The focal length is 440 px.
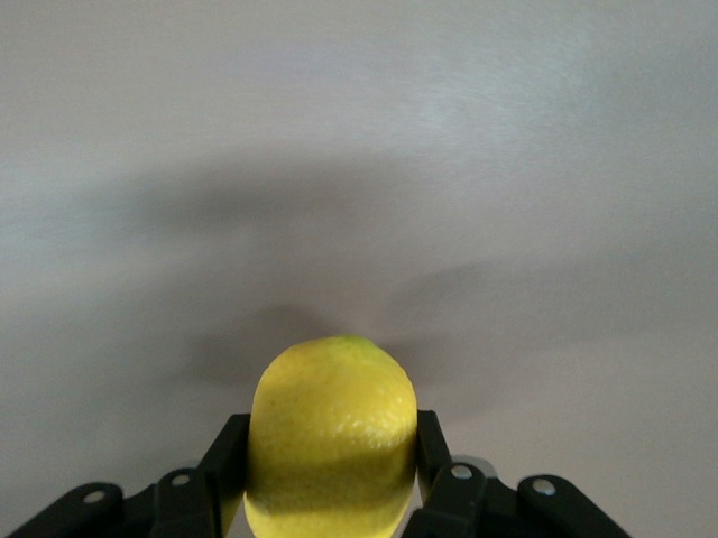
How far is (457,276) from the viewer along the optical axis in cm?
21.3

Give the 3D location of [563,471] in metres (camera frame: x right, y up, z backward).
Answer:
(0.113, -0.112, -0.241)

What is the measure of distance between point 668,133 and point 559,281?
8.2 centimetres

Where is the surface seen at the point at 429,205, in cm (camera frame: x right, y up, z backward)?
(3.2, 3.1, -20.4)

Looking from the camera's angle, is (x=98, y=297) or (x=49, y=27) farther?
(x=98, y=297)

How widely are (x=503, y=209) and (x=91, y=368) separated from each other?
0.225m

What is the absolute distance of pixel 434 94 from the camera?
0.629 ft

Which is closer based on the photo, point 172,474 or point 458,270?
point 172,474

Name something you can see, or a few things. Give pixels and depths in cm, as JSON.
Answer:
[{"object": "lemon", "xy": [330, 433], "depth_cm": 12.2}]

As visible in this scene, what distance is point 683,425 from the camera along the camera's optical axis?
0.764ft

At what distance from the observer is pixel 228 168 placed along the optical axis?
20.0cm

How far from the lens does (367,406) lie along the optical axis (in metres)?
0.128

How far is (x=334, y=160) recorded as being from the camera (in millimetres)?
199

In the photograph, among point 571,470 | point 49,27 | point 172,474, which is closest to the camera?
point 172,474

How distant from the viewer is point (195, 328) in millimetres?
220

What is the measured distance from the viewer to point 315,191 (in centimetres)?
20.3

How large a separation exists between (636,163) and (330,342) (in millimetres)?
164

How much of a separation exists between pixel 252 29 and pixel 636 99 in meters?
0.172
